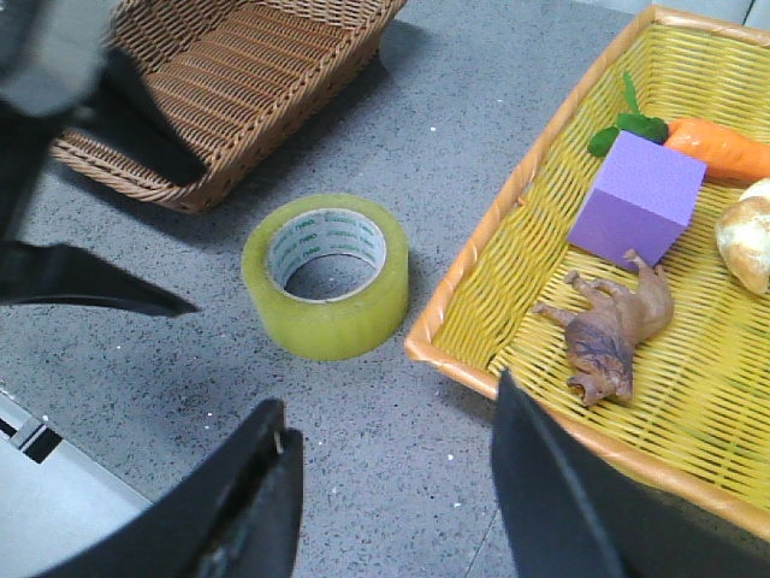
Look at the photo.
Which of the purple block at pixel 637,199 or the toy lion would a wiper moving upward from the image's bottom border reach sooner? the toy lion
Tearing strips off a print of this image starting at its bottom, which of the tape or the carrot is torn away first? the tape
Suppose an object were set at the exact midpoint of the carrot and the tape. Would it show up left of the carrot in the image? yes
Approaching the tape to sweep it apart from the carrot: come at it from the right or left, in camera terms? right
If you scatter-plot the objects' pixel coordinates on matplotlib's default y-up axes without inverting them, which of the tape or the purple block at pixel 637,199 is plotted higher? the tape
